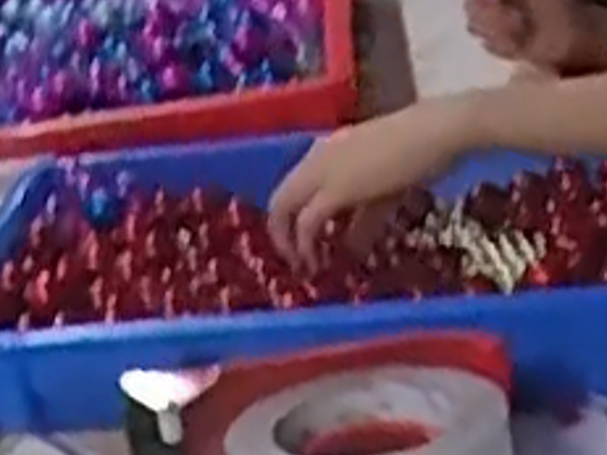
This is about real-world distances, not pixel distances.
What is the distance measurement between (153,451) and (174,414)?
19 millimetres

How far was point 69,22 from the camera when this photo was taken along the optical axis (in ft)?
3.509

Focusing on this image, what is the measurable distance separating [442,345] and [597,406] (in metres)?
0.089

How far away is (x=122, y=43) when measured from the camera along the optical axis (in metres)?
1.054

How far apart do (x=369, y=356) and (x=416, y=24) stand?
525 mm

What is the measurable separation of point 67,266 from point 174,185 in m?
0.096

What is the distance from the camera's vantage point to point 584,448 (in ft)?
2.279

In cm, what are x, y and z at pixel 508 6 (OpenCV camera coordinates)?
(14.2, -15.3, 111.9)

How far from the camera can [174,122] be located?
926mm

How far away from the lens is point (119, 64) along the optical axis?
1.019 m

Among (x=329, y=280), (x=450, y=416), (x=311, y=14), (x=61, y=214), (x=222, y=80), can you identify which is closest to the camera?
(x=450, y=416)

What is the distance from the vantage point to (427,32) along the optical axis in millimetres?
1161

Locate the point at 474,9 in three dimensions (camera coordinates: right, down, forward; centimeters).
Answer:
(11.9, -15.2, 112.3)

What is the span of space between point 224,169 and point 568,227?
198 millimetres

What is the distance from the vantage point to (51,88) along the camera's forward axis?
39.28 inches

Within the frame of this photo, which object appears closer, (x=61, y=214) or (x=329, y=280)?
(x=329, y=280)

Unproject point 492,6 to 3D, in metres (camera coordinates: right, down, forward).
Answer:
(0.132, -0.154, 1.124)

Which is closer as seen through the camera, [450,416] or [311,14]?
[450,416]

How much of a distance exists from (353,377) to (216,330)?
0.077 metres

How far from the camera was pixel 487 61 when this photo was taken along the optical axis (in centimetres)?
115.8

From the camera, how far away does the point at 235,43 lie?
1.043 metres

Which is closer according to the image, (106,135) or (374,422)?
(374,422)

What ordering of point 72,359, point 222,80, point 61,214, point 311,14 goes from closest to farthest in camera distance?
point 72,359, point 61,214, point 222,80, point 311,14
